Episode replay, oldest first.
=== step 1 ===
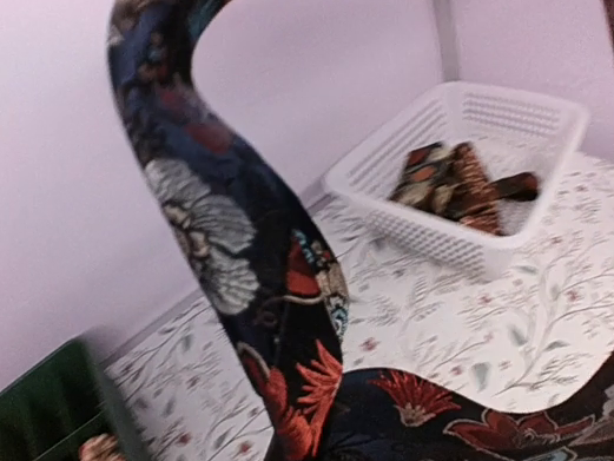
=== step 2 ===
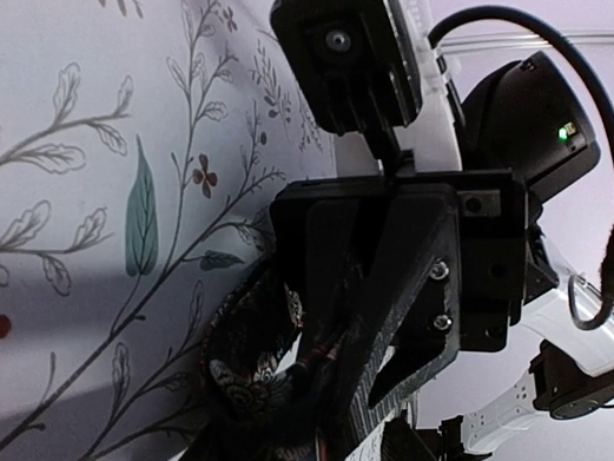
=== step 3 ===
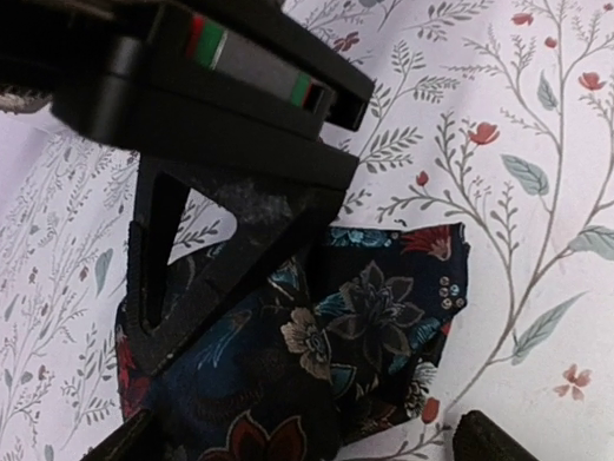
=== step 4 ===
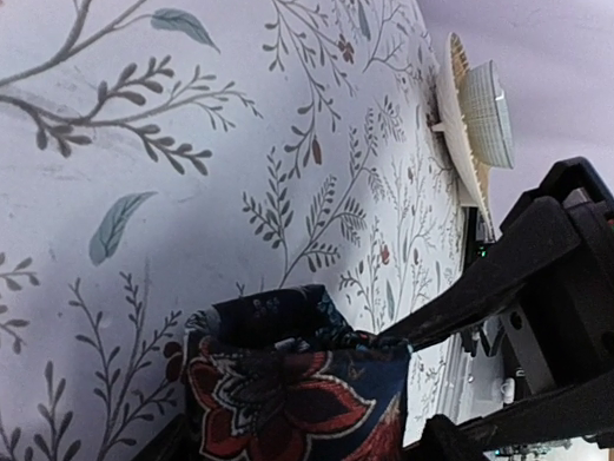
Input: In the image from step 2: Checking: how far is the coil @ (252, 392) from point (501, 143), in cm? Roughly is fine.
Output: 16cm
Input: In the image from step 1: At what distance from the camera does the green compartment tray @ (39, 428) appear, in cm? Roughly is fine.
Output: 37cm
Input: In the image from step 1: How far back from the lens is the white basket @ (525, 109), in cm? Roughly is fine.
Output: 55cm
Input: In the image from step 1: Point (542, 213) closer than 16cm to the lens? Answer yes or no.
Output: no
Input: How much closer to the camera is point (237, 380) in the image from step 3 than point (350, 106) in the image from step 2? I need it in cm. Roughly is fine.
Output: 3cm
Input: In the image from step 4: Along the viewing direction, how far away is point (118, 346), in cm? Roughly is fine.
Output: 8cm
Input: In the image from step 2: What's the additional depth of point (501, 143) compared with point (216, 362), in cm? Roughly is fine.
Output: 8cm
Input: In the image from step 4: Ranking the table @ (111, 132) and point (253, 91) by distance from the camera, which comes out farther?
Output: point (253, 91)
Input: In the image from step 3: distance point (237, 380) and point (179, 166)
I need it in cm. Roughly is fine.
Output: 6cm
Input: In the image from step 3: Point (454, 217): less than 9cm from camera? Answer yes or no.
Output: no
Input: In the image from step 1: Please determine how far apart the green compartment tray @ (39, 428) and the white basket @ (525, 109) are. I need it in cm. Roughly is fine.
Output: 81cm
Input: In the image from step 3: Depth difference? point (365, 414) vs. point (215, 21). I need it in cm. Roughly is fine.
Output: 7cm
